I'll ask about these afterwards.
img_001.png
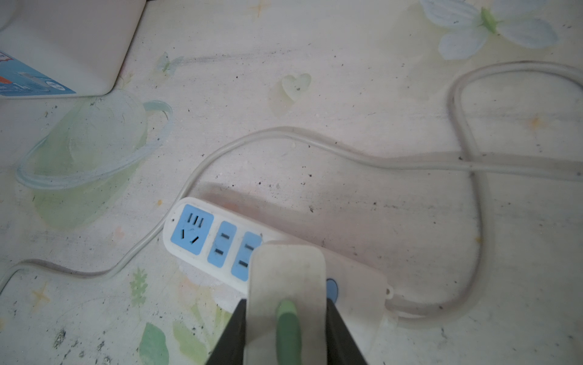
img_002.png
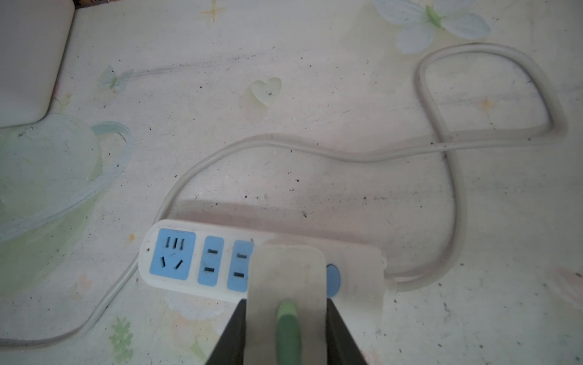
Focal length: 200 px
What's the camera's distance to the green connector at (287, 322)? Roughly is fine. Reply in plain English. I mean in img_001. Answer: Maybe 80 mm.
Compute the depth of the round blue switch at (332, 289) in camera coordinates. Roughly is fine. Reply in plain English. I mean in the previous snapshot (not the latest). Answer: Roughly 145 mm.
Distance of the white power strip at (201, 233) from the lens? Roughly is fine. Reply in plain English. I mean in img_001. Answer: Depth: 182 mm.
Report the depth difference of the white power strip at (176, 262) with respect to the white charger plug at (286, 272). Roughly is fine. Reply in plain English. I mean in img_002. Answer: The white power strip at (176, 262) is farther by 73 mm.
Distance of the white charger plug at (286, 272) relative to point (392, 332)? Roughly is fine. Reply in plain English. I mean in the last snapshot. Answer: Just about 127 mm.
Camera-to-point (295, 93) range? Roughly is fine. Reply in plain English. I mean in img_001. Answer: 231 mm.
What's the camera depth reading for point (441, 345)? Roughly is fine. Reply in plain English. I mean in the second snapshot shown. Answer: I'd estimate 154 mm.
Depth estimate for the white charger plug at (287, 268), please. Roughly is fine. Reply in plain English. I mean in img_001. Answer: I'd estimate 95 mm.
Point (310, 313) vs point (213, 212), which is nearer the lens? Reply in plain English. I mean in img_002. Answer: The nearer one is point (310, 313).
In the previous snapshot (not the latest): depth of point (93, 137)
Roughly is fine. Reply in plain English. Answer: About 288 mm.
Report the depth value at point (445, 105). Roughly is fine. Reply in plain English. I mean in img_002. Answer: It's about 197 mm away.
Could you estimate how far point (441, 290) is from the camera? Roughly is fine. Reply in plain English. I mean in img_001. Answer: Around 155 mm.
